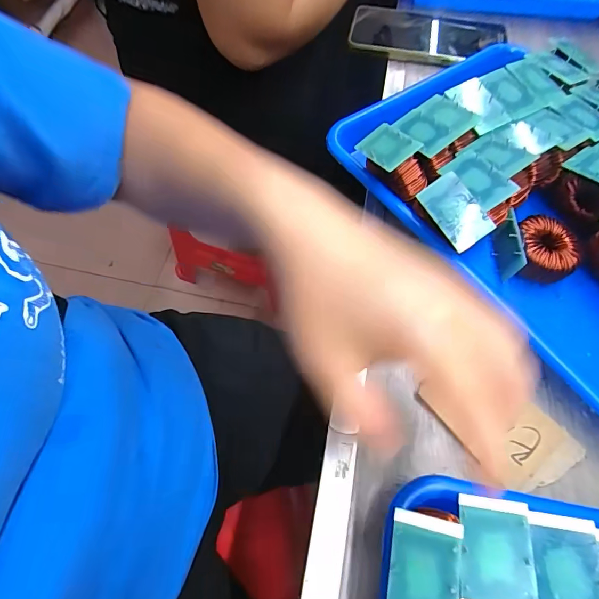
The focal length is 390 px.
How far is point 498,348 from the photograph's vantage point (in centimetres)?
16.0

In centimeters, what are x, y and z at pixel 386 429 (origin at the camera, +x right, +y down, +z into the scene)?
(5.6, 8.4, 25.1)

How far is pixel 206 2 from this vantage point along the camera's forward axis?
440 mm

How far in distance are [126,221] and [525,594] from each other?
2.335ft

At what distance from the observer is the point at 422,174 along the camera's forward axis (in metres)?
0.292

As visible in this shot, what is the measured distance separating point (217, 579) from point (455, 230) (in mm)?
388

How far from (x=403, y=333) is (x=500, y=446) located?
15.8cm

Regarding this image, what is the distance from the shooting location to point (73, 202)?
0.248 meters

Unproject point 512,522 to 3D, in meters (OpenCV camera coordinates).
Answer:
(0.100, 0.105, 0.184)

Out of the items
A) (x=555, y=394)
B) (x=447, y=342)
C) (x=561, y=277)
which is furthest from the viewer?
(x=561, y=277)

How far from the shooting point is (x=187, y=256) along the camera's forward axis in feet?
3.106

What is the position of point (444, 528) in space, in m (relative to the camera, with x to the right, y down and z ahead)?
(0.065, 0.104, 0.177)

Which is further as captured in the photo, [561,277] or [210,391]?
[210,391]

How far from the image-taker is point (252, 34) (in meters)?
0.473

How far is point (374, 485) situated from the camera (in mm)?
240

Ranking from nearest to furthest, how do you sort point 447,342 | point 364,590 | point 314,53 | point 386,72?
point 447,342 → point 364,590 → point 386,72 → point 314,53

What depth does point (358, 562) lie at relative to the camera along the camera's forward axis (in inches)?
8.85

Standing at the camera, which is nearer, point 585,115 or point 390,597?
point 390,597

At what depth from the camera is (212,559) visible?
38.3 cm

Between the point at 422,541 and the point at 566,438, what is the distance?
0.136 meters

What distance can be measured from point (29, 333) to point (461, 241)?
25.3cm

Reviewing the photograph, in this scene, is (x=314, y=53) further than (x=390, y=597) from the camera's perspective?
Yes
